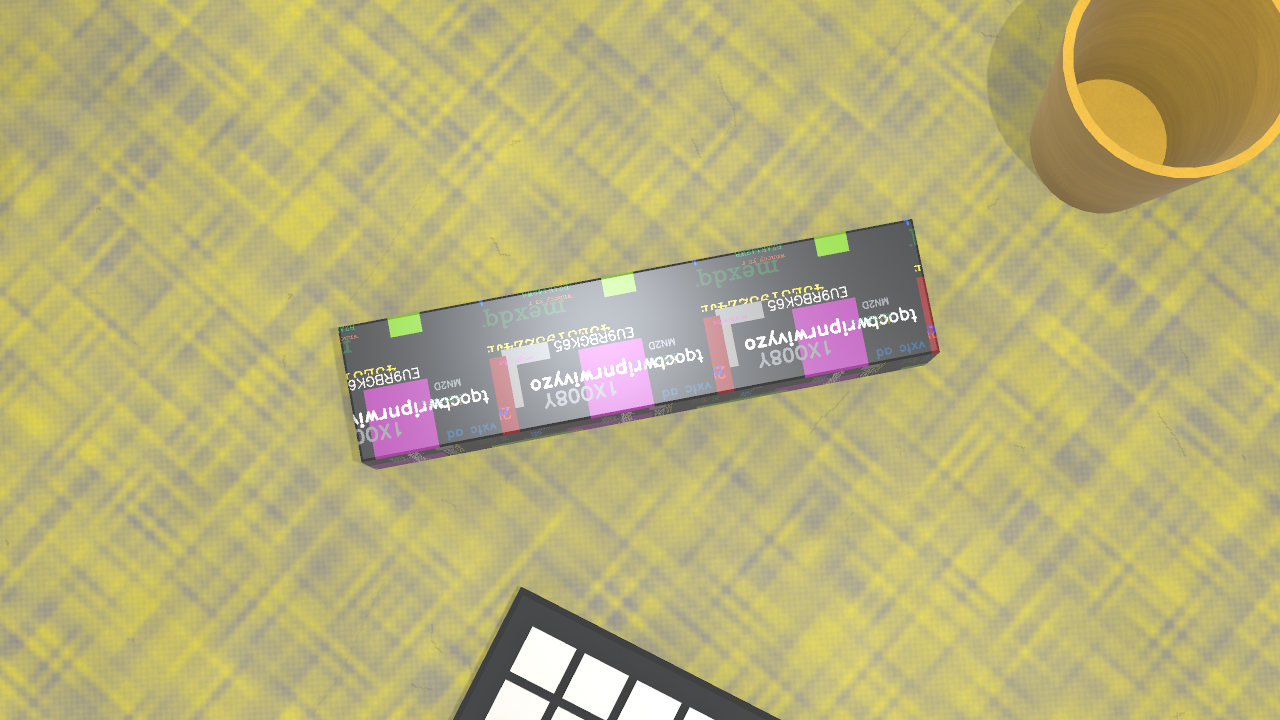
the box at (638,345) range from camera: 0.69 metres
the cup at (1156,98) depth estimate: 0.73 metres
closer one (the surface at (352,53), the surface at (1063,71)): The surface at (1063,71)
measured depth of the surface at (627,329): 0.69 metres
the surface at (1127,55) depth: 0.71 metres
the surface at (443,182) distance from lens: 0.73 metres
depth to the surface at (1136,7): 0.67 metres
